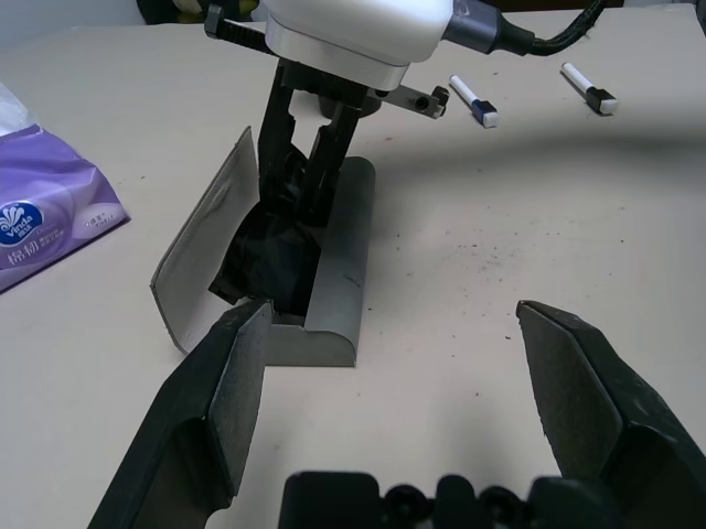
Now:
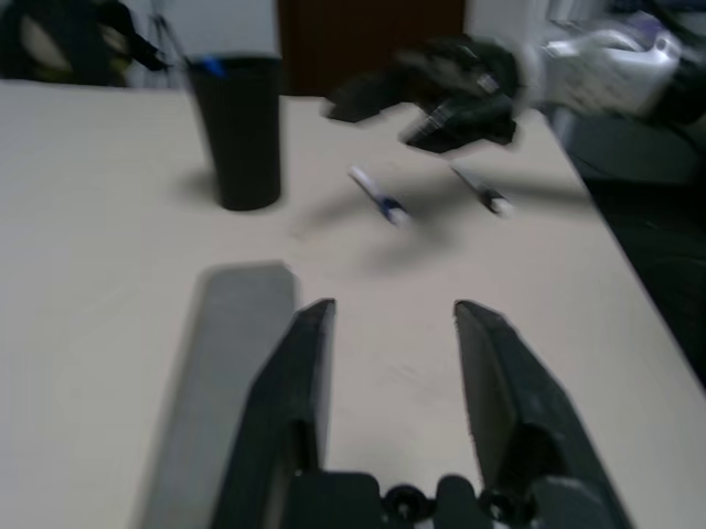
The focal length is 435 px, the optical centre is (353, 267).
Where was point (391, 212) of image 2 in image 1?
[485, 116]
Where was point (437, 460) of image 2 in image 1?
[486, 318]
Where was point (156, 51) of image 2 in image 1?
out of view
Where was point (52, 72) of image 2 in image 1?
[191, 17]
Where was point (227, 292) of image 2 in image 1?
hidden
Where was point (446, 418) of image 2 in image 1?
[502, 287]
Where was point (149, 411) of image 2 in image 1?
hidden
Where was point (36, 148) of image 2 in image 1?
[175, 75]
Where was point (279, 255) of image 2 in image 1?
[369, 153]
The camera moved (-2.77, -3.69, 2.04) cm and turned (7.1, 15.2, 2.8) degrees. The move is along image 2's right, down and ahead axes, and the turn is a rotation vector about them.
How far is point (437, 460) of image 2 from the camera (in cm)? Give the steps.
Match in image 1: (486, 318)
Lens distortion: small
Corrected for the turn = (486, 318) rotated by (-7.1, -15.2, -2.8) degrees = (372, 367)
Parallax in y = 367 - 460 = -93 px
Pixels from centre = 367 - 267 = 100 px
Depth = (focal length * move down - pixels from centre * move ahead) / parallax = (435 * (-3.69) - 100 * 2.04) / (-93) = (-1605.15 - 204) / (-93) = -1809.15 / (-93) = 19.5 cm
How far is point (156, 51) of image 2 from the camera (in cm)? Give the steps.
Match in image 1: out of view, so can't triangulate
Depth ~ 157.8 cm
